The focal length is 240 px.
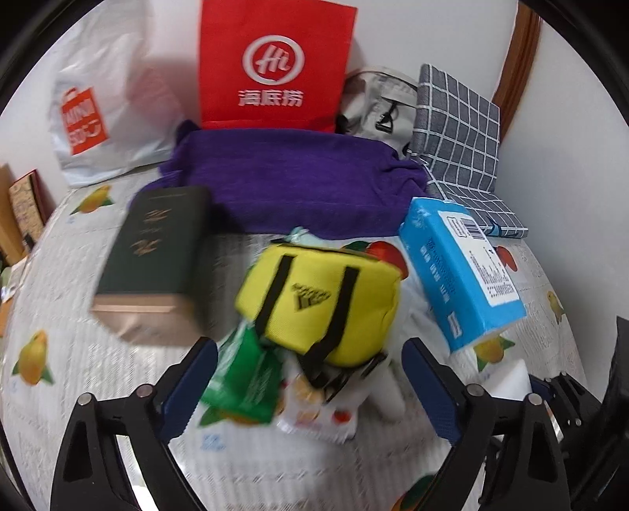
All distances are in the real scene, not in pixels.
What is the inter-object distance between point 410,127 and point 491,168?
0.23 metres

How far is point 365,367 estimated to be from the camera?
13.0cm

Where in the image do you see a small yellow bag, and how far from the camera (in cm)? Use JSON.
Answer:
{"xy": [326, 302], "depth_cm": 14.9}

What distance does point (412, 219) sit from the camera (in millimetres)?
241

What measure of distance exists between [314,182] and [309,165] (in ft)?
0.17

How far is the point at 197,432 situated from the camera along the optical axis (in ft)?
0.42

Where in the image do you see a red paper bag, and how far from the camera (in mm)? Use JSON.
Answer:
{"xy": [274, 66], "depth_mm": 255}

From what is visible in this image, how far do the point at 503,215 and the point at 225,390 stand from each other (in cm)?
50.8

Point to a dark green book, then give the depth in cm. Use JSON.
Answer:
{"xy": [157, 256], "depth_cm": 13.6}

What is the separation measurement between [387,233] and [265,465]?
0.26 m

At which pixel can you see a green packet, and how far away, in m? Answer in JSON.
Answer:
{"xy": [244, 385], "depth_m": 0.151}

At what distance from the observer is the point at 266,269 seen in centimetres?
17.0

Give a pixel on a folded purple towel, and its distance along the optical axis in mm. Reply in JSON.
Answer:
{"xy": [291, 184], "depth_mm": 301}

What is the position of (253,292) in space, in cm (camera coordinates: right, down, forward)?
(-4.0, 1.4, 16.6)

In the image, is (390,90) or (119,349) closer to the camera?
(119,349)

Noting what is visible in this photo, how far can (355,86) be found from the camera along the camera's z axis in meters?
0.34

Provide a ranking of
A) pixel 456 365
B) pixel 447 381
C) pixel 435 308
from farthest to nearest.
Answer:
1. pixel 435 308
2. pixel 456 365
3. pixel 447 381

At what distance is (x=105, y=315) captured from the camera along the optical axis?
0.11m

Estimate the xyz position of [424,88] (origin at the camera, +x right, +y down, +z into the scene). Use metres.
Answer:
(0.183, -0.296, 0.270)

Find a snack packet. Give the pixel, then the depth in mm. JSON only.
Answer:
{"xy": [314, 416], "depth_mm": 139}

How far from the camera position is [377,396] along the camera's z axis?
0.15 m

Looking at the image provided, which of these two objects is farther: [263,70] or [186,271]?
[263,70]

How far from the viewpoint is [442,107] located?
28.3cm
